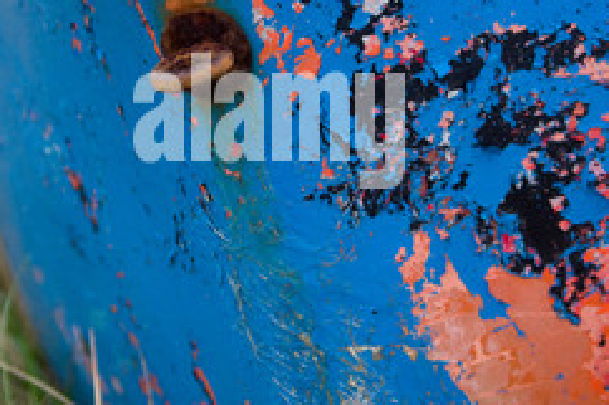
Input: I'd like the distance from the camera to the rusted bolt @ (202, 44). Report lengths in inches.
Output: Estimated at 31.7 inches.
